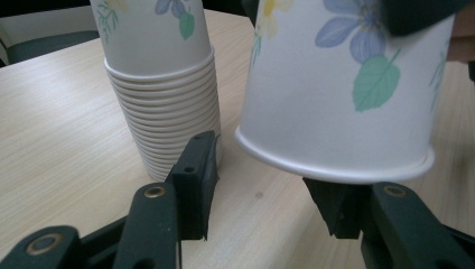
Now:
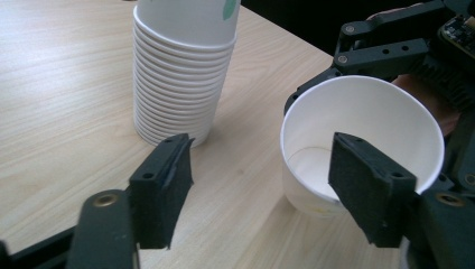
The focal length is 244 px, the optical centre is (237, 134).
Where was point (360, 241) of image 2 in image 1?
hidden
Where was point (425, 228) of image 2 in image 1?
on the gripper
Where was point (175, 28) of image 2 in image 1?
[138, 64]
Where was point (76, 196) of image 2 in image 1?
hidden
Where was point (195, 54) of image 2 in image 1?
[168, 84]
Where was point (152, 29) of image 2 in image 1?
[121, 71]
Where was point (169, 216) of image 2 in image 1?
on the gripper
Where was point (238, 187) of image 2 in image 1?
[258, 212]
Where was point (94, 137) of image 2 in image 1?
[108, 187]
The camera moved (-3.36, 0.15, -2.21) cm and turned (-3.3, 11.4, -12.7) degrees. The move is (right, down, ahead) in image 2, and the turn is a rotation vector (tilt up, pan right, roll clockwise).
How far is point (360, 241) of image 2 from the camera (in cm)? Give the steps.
In image 1: hidden, so can't triangulate
Depth by eye ≈ 20.9 cm
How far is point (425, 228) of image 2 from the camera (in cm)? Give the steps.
In image 1: it moves with the camera, so can't triangulate
Depth by eye ≈ 5.9 cm
